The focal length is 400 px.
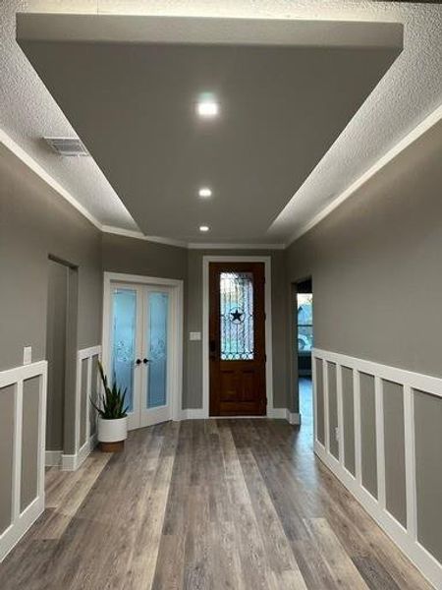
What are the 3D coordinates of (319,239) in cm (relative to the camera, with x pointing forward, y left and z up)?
(421, -104, 59)

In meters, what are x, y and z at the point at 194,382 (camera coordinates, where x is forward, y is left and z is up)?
(5.66, 0.37, -1.24)

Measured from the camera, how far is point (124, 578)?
217 cm

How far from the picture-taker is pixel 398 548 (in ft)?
8.03

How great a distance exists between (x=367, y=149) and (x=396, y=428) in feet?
5.96

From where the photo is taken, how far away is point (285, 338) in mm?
5750

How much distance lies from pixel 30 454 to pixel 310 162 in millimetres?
2727

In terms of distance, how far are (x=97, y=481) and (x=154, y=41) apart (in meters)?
3.37

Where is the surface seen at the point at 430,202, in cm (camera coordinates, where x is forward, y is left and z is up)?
(220, -116, 51)

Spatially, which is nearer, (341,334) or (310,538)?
(310,538)

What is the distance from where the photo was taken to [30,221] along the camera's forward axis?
279 cm

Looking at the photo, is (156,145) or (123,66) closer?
(123,66)

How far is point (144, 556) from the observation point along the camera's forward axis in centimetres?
238

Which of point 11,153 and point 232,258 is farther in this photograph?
point 232,258

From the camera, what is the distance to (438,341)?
2.13 metres

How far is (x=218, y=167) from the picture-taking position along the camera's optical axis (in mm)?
2553

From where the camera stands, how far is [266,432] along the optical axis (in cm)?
499

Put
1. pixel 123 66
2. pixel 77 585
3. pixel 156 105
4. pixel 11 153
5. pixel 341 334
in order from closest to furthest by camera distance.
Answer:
pixel 123 66 → pixel 156 105 → pixel 77 585 → pixel 11 153 → pixel 341 334

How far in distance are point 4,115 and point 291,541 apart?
3.04m

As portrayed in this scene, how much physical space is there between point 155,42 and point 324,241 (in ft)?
9.68

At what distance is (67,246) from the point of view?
3.54 metres

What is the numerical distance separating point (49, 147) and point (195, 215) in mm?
1472

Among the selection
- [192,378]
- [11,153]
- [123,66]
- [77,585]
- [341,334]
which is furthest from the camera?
[192,378]
